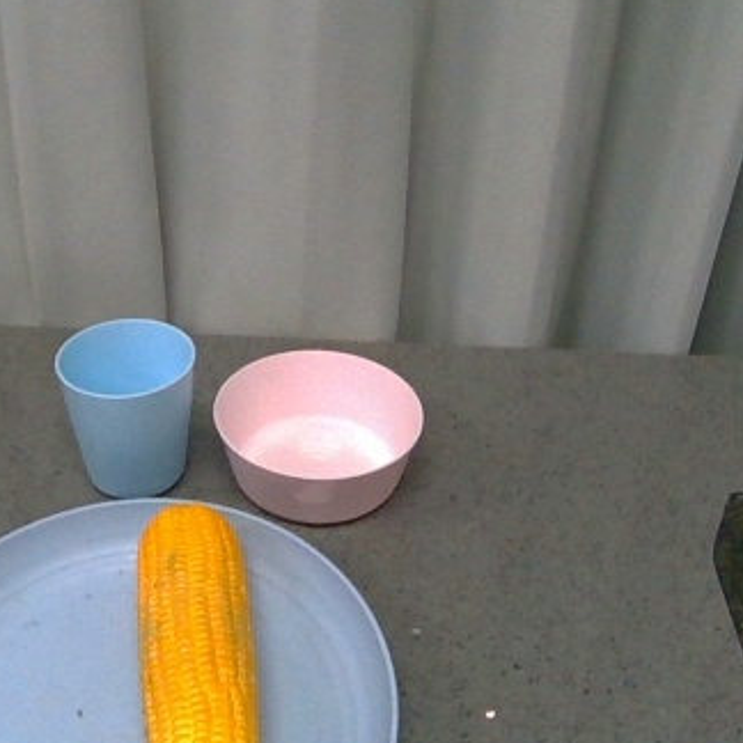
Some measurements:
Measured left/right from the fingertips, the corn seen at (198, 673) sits 29 mm left.
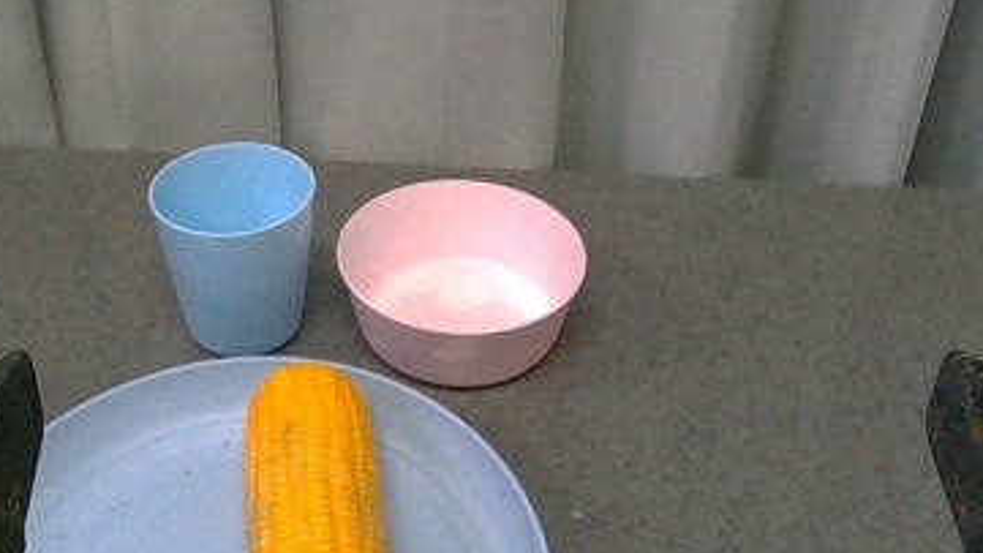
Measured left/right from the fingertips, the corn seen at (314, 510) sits 30 mm left.
